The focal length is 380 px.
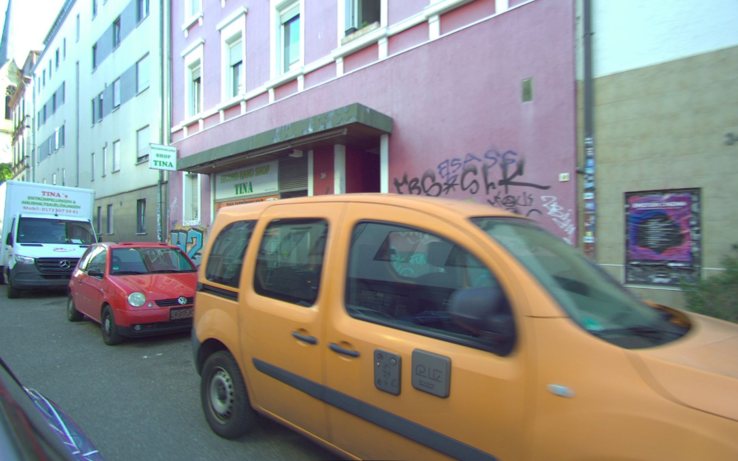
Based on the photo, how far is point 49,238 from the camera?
34.1ft

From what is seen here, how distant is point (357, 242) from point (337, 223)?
16 centimetres

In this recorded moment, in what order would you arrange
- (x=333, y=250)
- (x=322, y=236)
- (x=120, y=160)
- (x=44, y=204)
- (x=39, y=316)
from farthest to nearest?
1. (x=120, y=160)
2. (x=44, y=204)
3. (x=39, y=316)
4. (x=333, y=250)
5. (x=322, y=236)

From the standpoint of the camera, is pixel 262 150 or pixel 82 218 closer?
pixel 262 150

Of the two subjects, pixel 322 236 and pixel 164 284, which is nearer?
pixel 322 236

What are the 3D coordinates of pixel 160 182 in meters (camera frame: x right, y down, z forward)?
(-7.44, -1.68, 14.11)

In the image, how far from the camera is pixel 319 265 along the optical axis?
4141mm

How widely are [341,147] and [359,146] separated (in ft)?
1.85

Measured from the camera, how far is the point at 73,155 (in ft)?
77.2

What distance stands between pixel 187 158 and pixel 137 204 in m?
7.29

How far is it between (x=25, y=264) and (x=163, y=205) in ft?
16.4

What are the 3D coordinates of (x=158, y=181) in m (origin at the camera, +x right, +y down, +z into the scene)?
(-7.73, -1.76, 14.48)

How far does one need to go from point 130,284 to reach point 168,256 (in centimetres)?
116

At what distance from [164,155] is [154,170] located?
2.52 meters

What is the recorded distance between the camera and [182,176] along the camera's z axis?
42.2ft

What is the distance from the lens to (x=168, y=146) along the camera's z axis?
13650mm

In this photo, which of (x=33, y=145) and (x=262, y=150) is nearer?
(x=262, y=150)

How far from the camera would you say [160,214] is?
14088mm

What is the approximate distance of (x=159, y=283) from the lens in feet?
18.7

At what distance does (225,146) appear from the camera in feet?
35.9

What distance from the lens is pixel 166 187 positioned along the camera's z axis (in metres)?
13.9

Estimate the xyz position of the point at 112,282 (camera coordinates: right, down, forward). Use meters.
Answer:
(-3.63, 0.75, 5.55)

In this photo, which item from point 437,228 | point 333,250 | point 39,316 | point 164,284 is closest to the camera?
point 437,228
